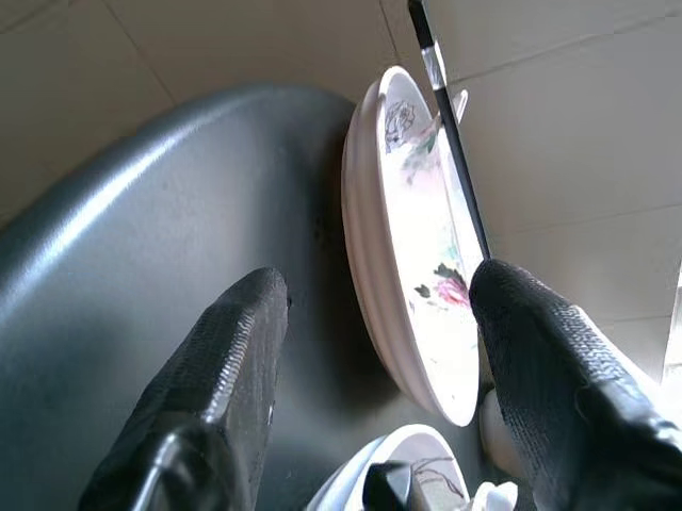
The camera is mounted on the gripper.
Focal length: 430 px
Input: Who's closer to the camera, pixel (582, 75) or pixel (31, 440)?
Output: pixel (31, 440)
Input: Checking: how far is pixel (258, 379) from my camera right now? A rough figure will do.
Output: 7 cm
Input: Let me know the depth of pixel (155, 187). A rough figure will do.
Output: 13 cm
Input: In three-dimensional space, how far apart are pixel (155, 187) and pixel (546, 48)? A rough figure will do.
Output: 37 cm
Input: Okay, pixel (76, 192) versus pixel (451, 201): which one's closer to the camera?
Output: pixel (76, 192)
